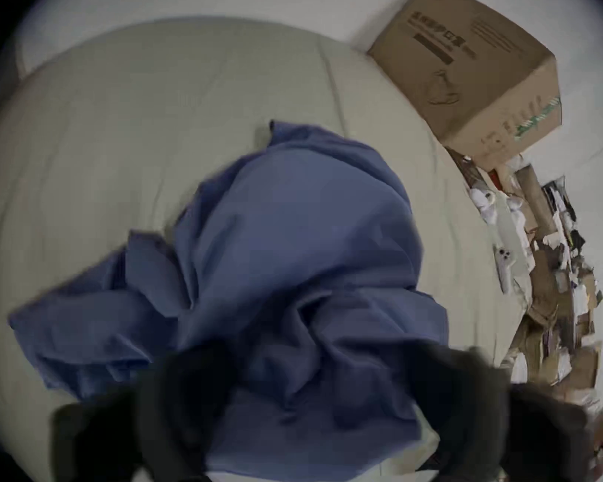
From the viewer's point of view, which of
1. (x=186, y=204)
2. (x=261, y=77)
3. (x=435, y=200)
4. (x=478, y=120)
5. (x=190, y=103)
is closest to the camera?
(x=186, y=204)

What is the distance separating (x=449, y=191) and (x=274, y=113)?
378mm

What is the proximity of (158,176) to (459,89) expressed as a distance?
73.5cm

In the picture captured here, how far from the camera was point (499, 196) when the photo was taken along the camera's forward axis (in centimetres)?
45.7

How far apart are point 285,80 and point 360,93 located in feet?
0.61

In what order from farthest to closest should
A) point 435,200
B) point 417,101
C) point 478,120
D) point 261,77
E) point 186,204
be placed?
1. point 417,101
2. point 478,120
3. point 435,200
4. point 261,77
5. point 186,204

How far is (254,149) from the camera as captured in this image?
0.699ft

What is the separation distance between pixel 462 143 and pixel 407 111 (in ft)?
0.73

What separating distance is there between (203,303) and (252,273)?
0.103 feet

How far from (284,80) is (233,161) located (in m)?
0.22

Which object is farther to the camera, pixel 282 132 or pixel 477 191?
pixel 477 191

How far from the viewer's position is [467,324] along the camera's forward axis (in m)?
0.25

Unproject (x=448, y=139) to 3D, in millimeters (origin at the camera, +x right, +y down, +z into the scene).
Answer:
(427, -311, 479)

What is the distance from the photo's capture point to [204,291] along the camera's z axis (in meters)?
0.10

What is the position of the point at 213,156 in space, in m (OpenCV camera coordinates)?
(-0.089, -0.085, 0.192)

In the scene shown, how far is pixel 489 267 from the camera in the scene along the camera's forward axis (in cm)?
35.6

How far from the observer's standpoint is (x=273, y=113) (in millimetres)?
247

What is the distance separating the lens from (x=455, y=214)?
348 mm

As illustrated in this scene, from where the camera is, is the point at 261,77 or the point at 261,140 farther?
the point at 261,77

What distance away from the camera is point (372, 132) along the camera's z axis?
323mm

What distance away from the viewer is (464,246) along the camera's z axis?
0.32 m

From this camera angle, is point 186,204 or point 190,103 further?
point 190,103

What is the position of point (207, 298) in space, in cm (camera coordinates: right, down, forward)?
(-4.9, 2.9, 10.0)
